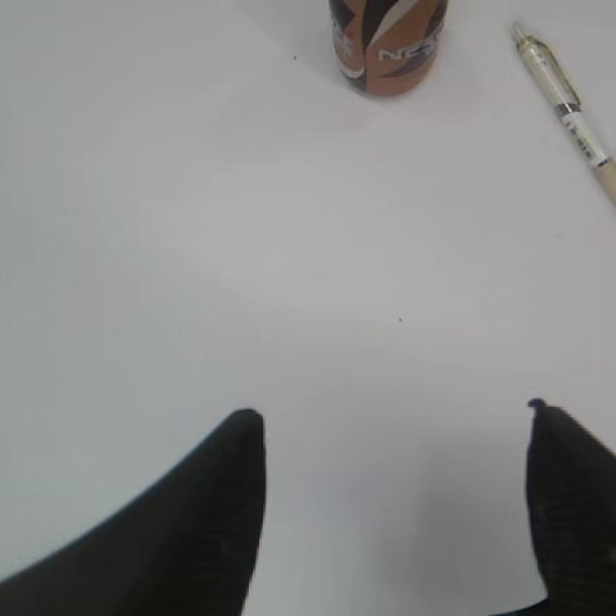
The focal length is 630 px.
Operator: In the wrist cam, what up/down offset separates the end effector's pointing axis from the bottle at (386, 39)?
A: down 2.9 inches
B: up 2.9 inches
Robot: B
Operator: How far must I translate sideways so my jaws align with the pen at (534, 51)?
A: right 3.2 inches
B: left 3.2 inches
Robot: A
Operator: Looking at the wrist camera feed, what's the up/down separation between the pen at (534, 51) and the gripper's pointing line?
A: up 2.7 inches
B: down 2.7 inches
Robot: A
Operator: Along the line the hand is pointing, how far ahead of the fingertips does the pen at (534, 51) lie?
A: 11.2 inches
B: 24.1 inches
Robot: A
